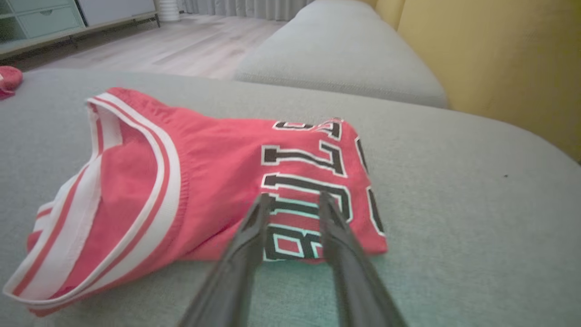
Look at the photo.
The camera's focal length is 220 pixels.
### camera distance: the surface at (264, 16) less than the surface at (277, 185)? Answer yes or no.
no

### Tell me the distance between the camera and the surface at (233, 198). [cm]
about 15.0 centimeters

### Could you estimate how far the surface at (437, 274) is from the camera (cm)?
about 15.1 centimeters

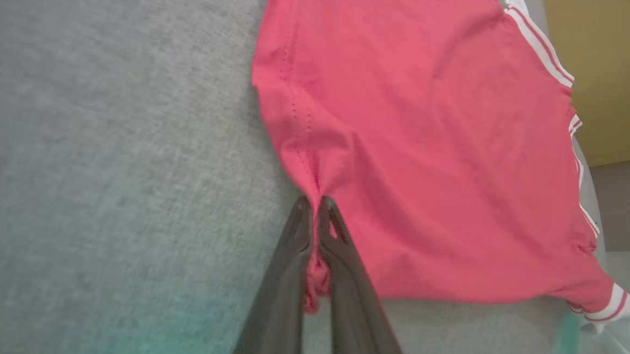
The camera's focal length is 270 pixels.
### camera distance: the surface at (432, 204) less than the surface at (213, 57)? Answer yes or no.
no

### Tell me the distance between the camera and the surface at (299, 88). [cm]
about 11.7 centimeters

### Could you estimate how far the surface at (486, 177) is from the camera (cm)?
about 18.5 centimeters

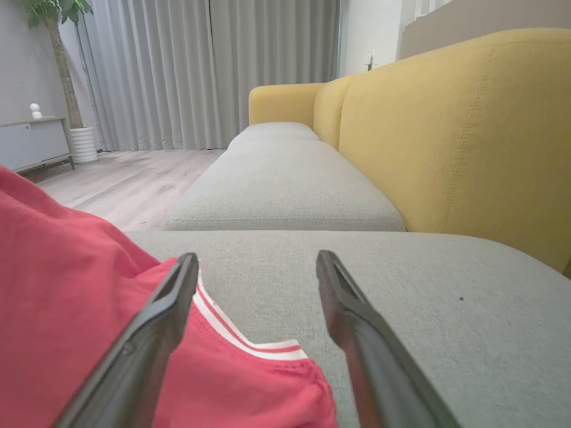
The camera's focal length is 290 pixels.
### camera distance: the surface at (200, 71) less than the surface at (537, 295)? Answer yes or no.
no

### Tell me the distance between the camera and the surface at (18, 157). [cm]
about 205.6 centimeters

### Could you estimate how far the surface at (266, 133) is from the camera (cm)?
about 188.9 centimeters

